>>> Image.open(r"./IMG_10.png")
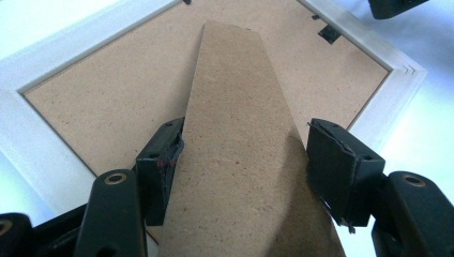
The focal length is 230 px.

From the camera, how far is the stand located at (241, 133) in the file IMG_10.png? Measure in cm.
about 9.8 cm
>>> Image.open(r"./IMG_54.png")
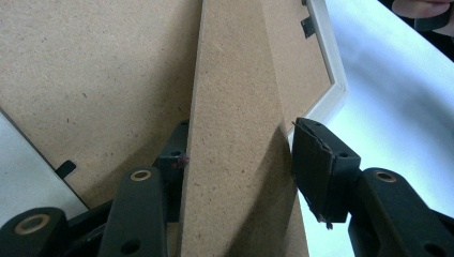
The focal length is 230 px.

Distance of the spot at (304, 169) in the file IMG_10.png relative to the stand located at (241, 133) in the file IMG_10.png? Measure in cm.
about 2.9 cm
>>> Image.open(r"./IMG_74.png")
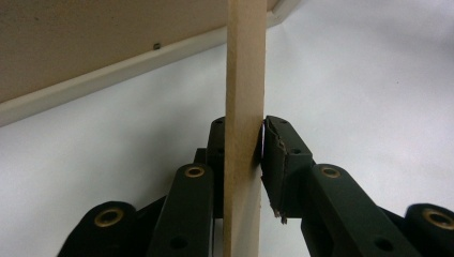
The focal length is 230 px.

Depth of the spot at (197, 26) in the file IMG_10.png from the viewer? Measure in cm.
about 18.9 cm
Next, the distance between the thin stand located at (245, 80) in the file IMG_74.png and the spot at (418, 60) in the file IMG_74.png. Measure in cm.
about 22.4 cm
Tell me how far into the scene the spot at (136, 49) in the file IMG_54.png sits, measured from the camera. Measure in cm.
about 13.4 cm
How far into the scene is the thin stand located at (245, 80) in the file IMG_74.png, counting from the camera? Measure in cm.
about 7.5 cm
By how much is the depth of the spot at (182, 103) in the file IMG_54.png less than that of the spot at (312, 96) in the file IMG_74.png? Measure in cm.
4.1 cm
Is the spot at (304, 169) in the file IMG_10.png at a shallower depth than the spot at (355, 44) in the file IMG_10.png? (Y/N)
Y
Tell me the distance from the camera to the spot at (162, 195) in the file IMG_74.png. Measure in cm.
about 14.0 cm
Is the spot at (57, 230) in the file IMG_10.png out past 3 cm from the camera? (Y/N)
Y
